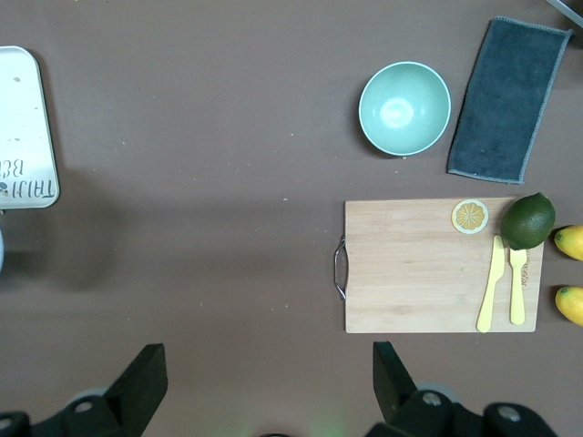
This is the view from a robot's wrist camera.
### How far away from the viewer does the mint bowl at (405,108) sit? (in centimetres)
55.7 cm.

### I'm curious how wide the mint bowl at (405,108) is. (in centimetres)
13.8 cm.

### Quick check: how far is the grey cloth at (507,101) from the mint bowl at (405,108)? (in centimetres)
16.0 cm.

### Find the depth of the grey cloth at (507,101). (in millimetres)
549 mm.

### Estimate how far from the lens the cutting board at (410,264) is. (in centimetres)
60.2 cm.

